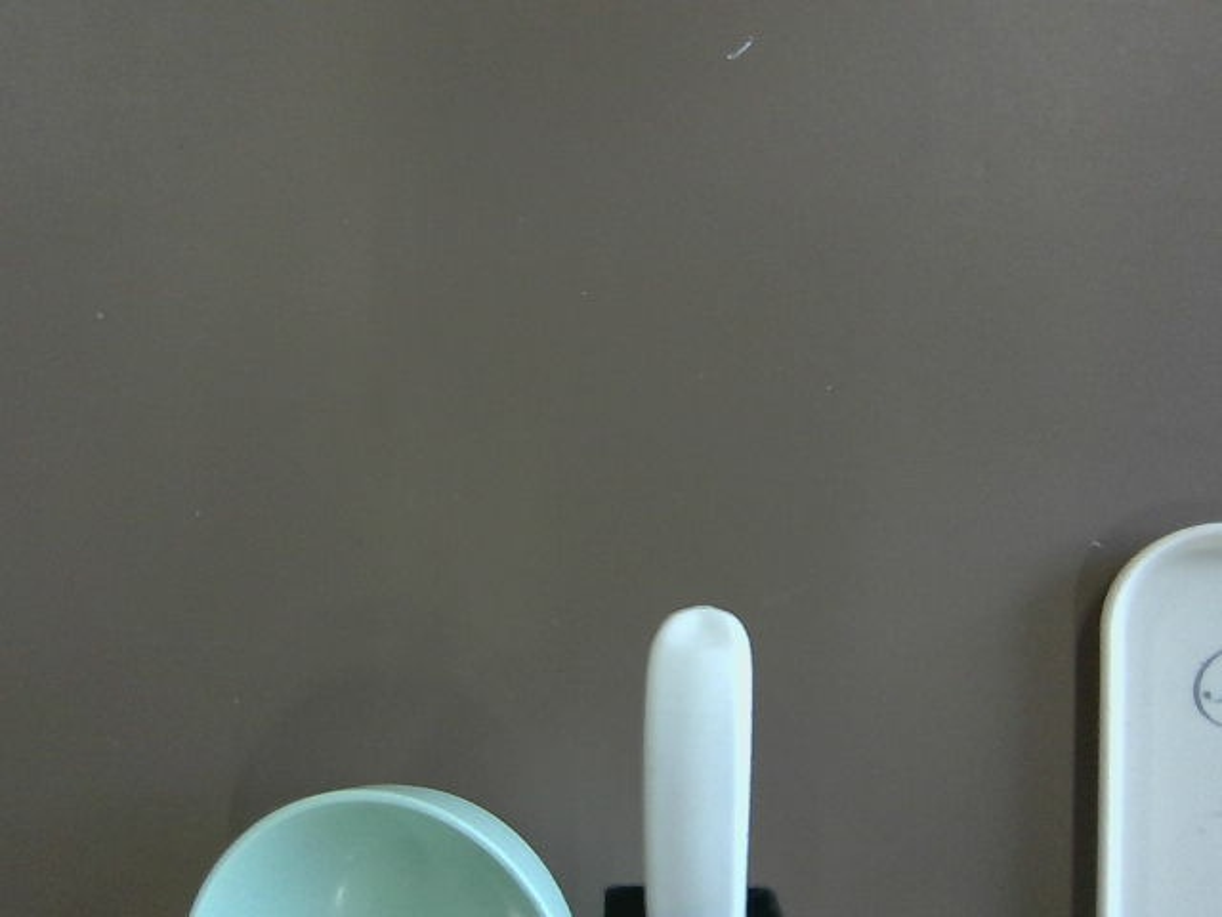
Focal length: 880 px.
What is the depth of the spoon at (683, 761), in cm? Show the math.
Actual size ≈ 1.8 cm
Endpoints: (644, 761), (751, 761)
Apparent size = 751 - 644 = 107 px
Depth = focal length * actual size / apparent size = 880 * 1.8 / 107 = 14.8 cm
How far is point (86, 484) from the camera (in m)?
0.365
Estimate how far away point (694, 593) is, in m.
0.308
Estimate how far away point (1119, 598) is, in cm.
26.7
